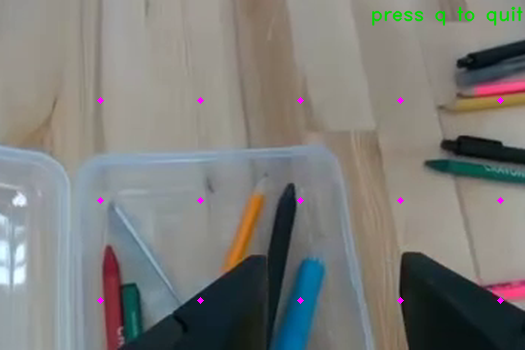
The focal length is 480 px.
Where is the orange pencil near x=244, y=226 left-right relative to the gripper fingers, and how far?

left: 4 centimetres

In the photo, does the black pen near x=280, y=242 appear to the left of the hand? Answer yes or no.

yes

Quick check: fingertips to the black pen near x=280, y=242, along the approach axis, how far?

13 centimetres

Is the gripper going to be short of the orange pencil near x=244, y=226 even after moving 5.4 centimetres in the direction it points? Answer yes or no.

yes

